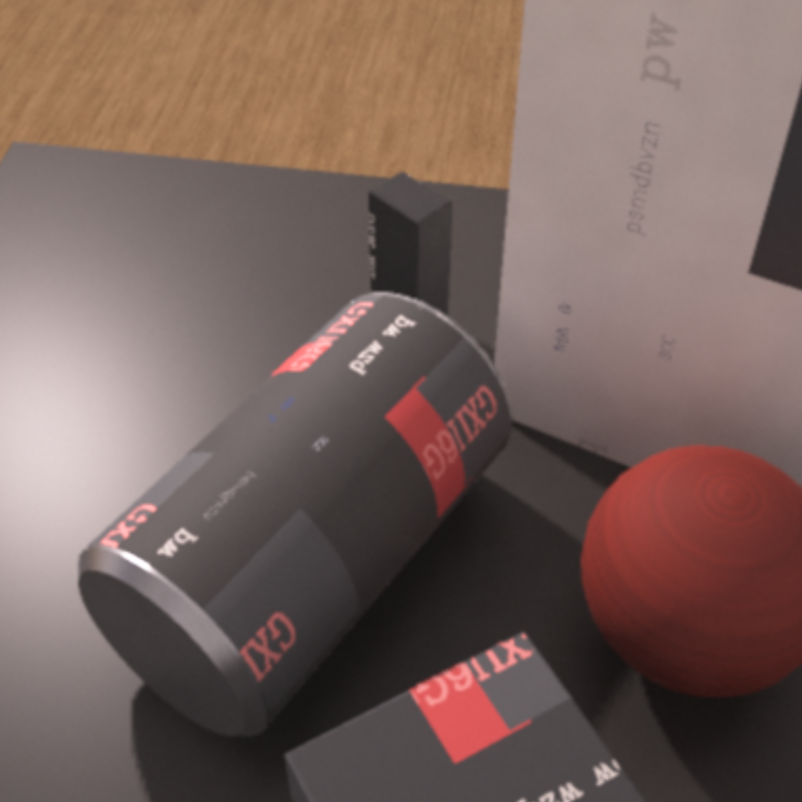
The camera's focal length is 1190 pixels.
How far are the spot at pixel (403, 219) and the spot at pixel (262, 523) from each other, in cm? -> 13 centimeters.
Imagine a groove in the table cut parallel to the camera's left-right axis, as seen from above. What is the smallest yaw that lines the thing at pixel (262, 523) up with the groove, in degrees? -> 54 degrees.
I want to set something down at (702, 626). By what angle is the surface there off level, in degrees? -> 62 degrees.
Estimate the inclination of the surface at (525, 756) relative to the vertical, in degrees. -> 90 degrees.
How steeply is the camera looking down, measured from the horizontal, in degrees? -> 49 degrees.
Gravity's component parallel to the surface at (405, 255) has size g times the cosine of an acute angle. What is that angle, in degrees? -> 0 degrees.
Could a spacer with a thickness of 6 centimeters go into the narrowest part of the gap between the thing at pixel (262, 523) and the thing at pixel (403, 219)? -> No.
